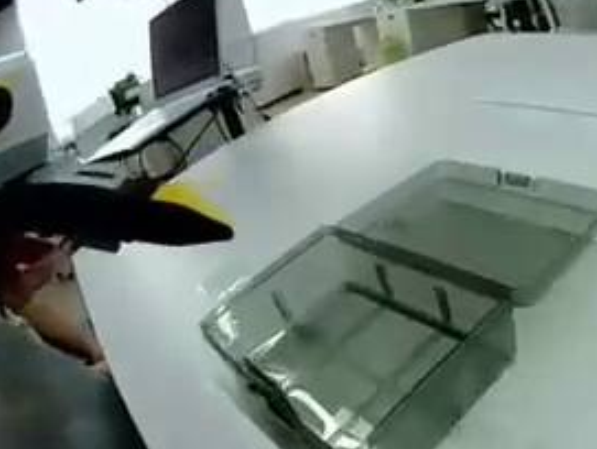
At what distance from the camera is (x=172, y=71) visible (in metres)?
1.07

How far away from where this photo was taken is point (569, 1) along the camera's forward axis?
186.4 centimetres

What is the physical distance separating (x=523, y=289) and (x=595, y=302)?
67mm

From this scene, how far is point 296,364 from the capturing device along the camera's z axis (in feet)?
0.96

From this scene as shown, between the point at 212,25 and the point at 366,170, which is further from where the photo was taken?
the point at 212,25

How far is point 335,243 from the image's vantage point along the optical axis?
0.33 m

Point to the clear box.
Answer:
(382, 293)

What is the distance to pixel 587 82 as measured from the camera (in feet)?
1.98

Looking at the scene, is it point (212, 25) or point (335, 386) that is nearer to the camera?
point (335, 386)

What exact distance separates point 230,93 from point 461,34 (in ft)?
11.79

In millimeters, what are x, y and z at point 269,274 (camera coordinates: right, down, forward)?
(-20, 32, 317)

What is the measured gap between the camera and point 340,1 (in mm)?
4758

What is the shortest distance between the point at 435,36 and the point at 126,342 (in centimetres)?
406.1

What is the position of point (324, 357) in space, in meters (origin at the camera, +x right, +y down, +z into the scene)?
(0.015, 0.083, 0.287)

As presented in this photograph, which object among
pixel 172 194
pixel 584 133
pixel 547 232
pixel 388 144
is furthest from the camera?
pixel 388 144

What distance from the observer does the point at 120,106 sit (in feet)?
8.54

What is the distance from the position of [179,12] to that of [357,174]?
74.6cm

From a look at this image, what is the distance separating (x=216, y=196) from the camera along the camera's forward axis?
2.201ft
